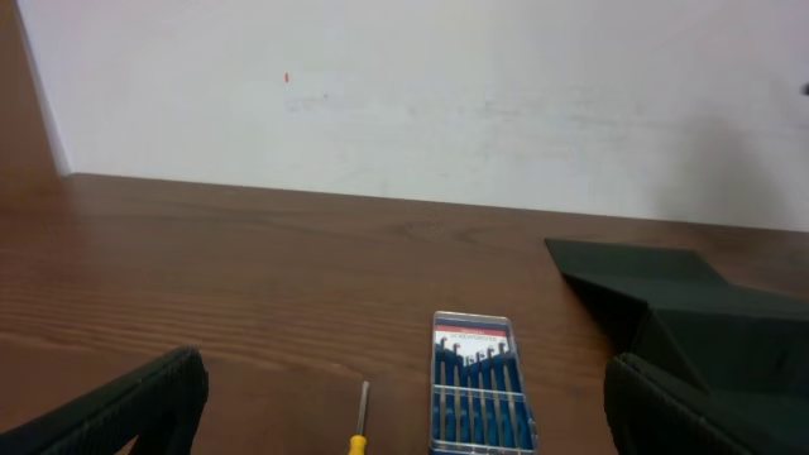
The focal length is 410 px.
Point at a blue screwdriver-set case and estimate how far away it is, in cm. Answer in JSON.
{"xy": [482, 416], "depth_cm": 28.1}
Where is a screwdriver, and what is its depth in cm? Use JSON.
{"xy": [360, 431], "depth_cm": 28.0}
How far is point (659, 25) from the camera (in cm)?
49.7
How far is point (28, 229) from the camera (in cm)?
49.8
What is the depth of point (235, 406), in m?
0.29
